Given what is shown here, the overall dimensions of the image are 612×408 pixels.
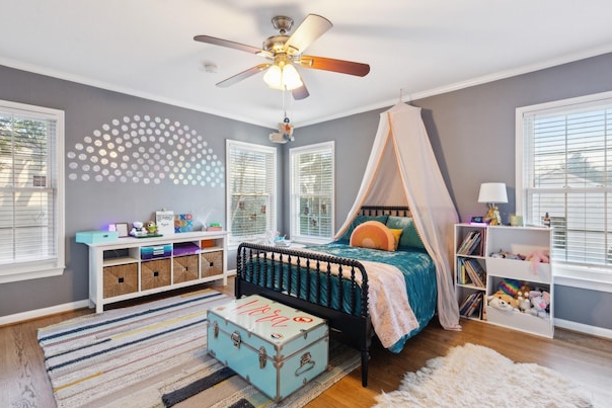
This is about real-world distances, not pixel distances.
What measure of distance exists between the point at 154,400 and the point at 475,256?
312cm

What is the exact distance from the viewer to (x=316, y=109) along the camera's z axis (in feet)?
15.0

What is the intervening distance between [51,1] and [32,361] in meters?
2.70

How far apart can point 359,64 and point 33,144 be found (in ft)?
11.4

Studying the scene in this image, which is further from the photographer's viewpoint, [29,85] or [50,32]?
[29,85]

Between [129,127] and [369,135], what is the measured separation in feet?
10.6

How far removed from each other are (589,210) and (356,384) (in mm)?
2761

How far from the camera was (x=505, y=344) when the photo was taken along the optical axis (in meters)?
2.69

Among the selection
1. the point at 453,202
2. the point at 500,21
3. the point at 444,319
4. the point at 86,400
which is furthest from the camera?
the point at 453,202

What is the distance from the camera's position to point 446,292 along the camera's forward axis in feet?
10.3

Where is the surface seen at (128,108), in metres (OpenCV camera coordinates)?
(-2.24, -1.20, 3.77)

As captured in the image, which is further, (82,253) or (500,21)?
(82,253)

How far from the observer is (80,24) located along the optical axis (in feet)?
7.69

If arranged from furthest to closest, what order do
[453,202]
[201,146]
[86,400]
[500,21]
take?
[201,146] > [453,202] > [500,21] > [86,400]

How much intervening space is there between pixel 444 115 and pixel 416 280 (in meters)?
2.15

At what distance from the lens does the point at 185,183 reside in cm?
434

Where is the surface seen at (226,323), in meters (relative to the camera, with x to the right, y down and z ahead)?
(-0.59, 0.89, 2.25)

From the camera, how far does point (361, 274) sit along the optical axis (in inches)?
87.9

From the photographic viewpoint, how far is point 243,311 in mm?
2384

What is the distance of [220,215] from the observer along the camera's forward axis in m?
4.77

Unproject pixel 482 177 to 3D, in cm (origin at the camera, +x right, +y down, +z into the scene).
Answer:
(202, -30, 347)

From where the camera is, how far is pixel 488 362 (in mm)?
2376

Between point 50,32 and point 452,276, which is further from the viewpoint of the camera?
point 452,276
